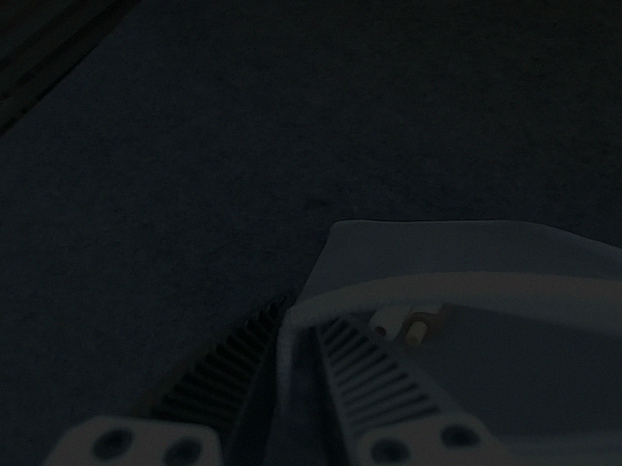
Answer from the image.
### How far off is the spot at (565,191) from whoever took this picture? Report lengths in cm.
about 29.0 cm

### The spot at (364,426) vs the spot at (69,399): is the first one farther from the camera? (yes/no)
no

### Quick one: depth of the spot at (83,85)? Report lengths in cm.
about 37.0 cm

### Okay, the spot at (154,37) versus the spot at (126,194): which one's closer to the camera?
the spot at (126,194)

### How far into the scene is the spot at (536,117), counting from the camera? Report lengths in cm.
about 31.4 cm

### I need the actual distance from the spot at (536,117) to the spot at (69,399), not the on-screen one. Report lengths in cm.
about 36.3 cm

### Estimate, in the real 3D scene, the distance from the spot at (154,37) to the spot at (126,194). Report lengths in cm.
about 15.5 cm

